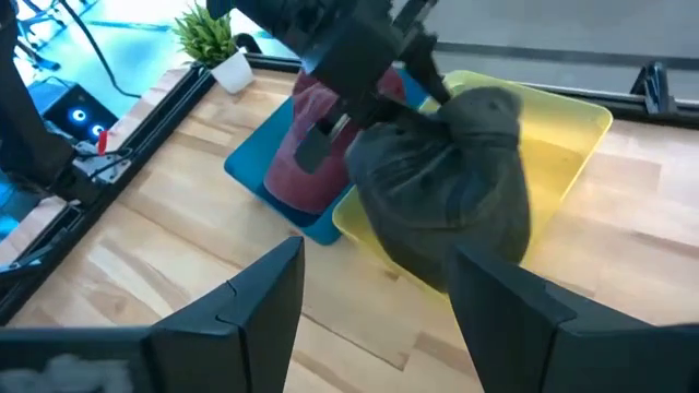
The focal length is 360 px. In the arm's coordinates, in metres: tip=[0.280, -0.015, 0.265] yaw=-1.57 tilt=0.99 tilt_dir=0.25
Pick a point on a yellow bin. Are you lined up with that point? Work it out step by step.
Yellow bin: at (570, 129)
Going straight down, the gripper lands at: (467, 373)
Offset right in the image ~ 0.157 m
Offset up in the image ~ 0.241 m
Image right, in the arm's axes = (cos(yaw), sin(yaw)) = (cos(-1.57), sin(-1.57)) = (0.001, -1.000)
Image up, in the arm's axes = (-sin(yaw), cos(yaw)) = (1.000, 0.001)
Move = offset right * image right + offset up * image up = 0.157 * (0.001, -1.000) + 0.241 * (1.000, 0.001) = (0.241, -0.157) m
Target = tip + move = (0.280, -0.015) + (0.241, -0.157) = (0.521, -0.172) m
Length of the move = sqrt(0.241**2 + (-0.157)**2) = 0.288 m
Lined up (within 0.02 m)? 0.288 >= 0.02, so no
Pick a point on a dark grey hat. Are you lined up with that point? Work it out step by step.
Dark grey hat: at (459, 180)
Going straight down, the gripper lands at: (467, 373)
Offset right in the image ~ 0.026 m (measured in the arm's xy plane; from this camera angle, the point appears left of the landing spot)
Offset up in the image ~ 0.112 m
Image right, in the arm's axes = (cos(yaw), sin(yaw)) = (cos(-1.57), sin(-1.57)) = (0.001, -1.000)
Image up, in the arm's axes = (-sin(yaw), cos(yaw)) = (1.000, 0.001)
Move = offset right * image right + offset up * image up = 0.026 * (0.001, -1.000) + 0.112 * (1.000, 0.001) = (0.112, -0.026) m
Target = tip + move = (0.280, -0.015) + (0.112, -0.026) = (0.392, -0.041) m
Length of the move = sqrt(0.112**2 + (-0.026)**2) = 0.115 m
Lined up (within 0.02 m)? 0.115 >= 0.02, so no
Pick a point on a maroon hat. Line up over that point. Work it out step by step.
Maroon hat: at (308, 190)
Going straight down, the gripper lands at: (467, 373)
Offset right in the image ~ -0.150 m
Offset up in the image ~ 0.206 m
Image right, in the arm's axes = (cos(yaw), sin(yaw)) = (cos(-1.57), sin(-1.57)) = (0.001, -1.000)
Image up, in the arm's axes = (-sin(yaw), cos(yaw)) = (1.000, 0.001)
Move = offset right * image right + offset up * image up = -0.150 * (0.001, -1.000) + 0.206 * (1.000, 0.001) = (0.206, 0.150) m
Target = tip + move = (0.280, -0.015) + (0.206, 0.150) = (0.486, 0.135) m
Length of the move = sqrt(0.206**2 + 0.150**2) = 0.255 m
Lined up already (within 0.02 m)? 0.255 >= 0.02, so no
